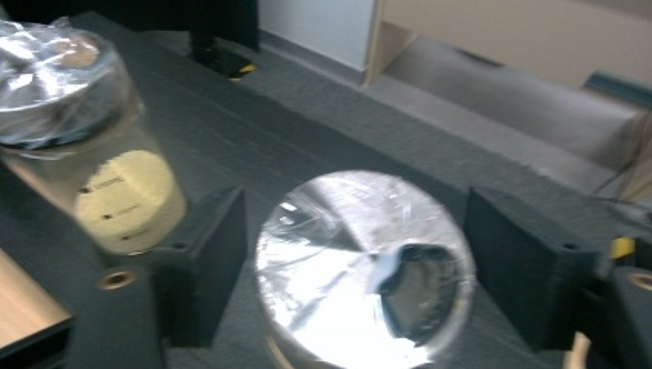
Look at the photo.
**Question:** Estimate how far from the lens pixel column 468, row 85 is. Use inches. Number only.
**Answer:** 72.3

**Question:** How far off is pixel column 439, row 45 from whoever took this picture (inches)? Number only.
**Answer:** 81.3

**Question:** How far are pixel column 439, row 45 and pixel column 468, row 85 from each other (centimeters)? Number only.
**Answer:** 39.9

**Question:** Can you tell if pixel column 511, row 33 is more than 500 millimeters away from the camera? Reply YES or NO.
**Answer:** YES

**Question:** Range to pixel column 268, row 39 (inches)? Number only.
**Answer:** 76.6

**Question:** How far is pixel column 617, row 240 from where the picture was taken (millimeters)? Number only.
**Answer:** 1245

